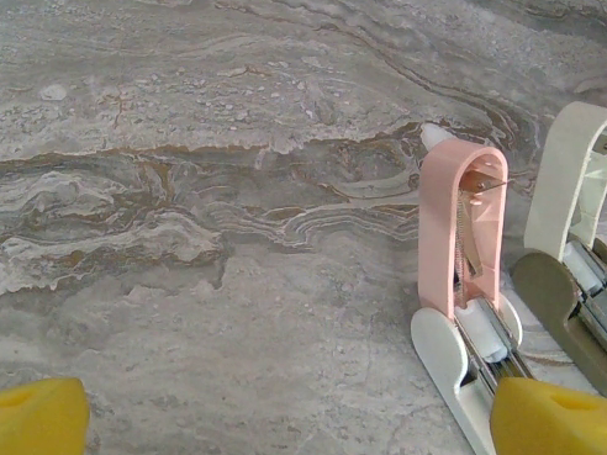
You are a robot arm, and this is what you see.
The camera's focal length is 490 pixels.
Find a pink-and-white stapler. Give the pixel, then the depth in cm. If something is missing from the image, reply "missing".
[462, 297], 16 centimeters
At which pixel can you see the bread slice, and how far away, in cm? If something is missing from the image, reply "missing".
missing
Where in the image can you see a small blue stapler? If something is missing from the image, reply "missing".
missing
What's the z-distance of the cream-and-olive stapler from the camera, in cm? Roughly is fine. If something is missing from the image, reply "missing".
Around 19 centimeters
